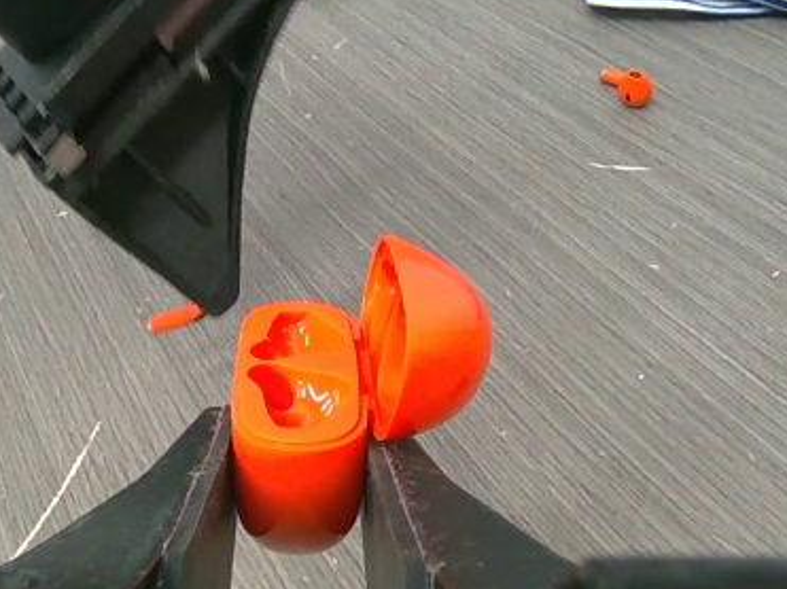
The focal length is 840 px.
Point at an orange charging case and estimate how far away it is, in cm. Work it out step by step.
Pixel: (325, 378)
Edge pixels: (235, 491), (445, 264)
Span in the image = √((445 − 235)² + (491 − 264)²) = 309 px
Physical span ≈ 4.6 cm
Depth = focal length × physical span ÷ span in the image = 840 × 4.6 ÷ 309 = 12.5 cm
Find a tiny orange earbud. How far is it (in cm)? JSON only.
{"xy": [631, 85], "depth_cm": 38.0}
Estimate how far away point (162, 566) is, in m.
0.080
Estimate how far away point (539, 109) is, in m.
0.398
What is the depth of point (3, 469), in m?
0.323
